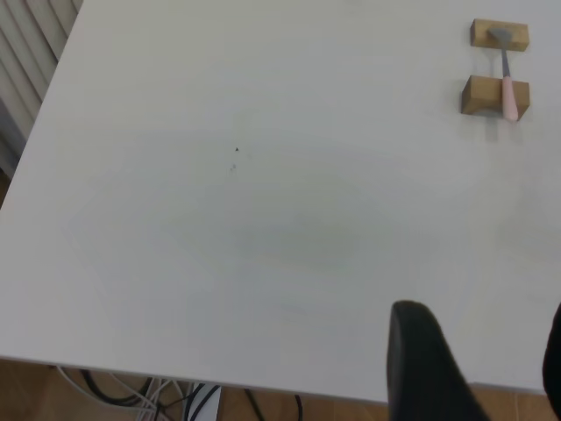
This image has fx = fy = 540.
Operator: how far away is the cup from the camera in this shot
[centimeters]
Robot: I can't find the cup in this picture.
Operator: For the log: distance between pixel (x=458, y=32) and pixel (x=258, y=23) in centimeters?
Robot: approx. 23.6 centimeters
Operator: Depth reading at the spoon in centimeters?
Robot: approx. 55.1 centimeters
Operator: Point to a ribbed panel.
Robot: (x=25, y=62)
